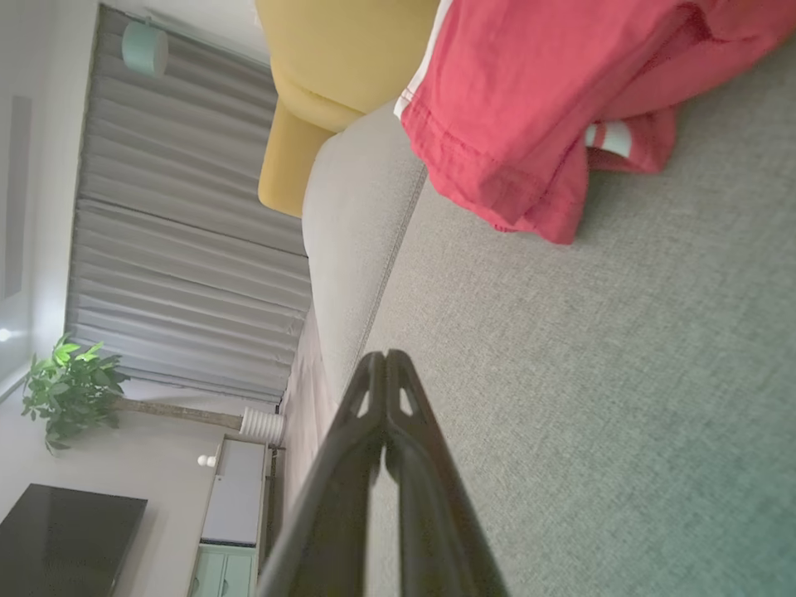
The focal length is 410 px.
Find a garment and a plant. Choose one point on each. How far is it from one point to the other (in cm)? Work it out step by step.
Garment: pixel (541, 69), depth ≈ 15.5 cm
Plant: pixel (72, 380), depth ≈ 310.8 cm
Offset across the image ≈ 248.2 cm
Depth offset = 310.8 - 15.5 = 295.3 cm
Straight-line distance = √(offset across the image² + depth offset²) = √(248.2² + 295.3²) = 385.8 cm
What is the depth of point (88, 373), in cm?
317.5
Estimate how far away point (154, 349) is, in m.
3.850
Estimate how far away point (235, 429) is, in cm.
358.1
